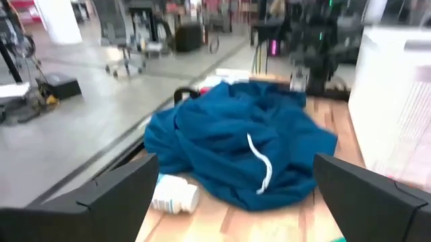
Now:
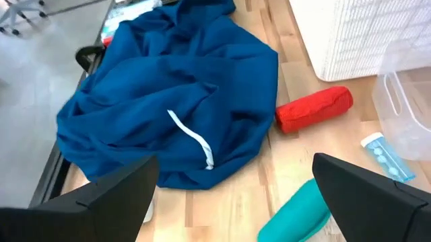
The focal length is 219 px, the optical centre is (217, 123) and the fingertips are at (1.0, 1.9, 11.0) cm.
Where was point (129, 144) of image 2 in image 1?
[207, 145]
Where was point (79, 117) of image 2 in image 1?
[181, 112]
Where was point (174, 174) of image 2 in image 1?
[226, 186]
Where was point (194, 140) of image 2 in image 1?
[261, 161]
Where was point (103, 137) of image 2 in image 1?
[190, 132]
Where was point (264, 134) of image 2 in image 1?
[311, 189]
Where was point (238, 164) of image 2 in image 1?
[283, 200]
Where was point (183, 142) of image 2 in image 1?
[249, 162]
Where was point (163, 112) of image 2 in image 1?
[244, 133]
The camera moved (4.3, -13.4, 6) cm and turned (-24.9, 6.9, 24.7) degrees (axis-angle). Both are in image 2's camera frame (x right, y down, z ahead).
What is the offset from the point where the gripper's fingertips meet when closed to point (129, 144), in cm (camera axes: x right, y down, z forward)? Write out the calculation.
In image 1: (207, 145)
Lens distortion: small
Without the rotation = (207, 145) rotated by (24.9, -6.9, -24.7) degrees = (169, 58)
Shift in y = 58 − 144 = -86 px
Pixels from centre = 58 − 123 = -65 px
Depth = (focal length × move down − pixels from centre × move ahead) / shift = (219 × (-13.4) − (-65) × 6) / (-86) = (-2934.6 − (-390)) / (-86) = -2544.6 / (-86) = 29.6 cm
Right of the camera = (x − centre x) × depth / focal length = (129 − 217) × 29.6 / 219 = -11.9 cm
Down from the camera = (y − centre y) × depth / focal length = (144 − 123) × 29.6 / 219 = 2.8 cm
Offset = (right, down, depth) − fingertips = (-11.9, 2.8, 29.6) − (1.0, 1.9, 11.0) = (-12.9, 0.9, 18.6) cm
If I closed now, would that point be between the fingertips? no
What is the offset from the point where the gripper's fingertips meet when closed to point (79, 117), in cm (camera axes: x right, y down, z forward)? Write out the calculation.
In image 1: (181, 112)
Lens distortion: small
Without the rotation = (181, 112) rotated by (24.9, -6.9, -24.7) degrees = (124, 35)
Shift in y = 35 − 117 = -82 px
Pixels from centre = 35 − 123 = -88 px
Depth = (focal length × move down − pixels from centre × move ahead) / shift = (219 × (-13.4) − (-88) × 6) / (-82) = (-2934.6 − (-528)) / (-82) = -2406.6 / (-82) = 29.3 cm
Right of the camera ≈ -18.7 cm
Down from the camera ≈ -0.7 cm
Offset = (right, down, depth) − fingertips = (-18.7, -0.7, 29.3) − (1.0, 1.9, 11.0) = (-19.7, -2.6, 18.3) cm
If I closed now, would that point be between the fingertips? no
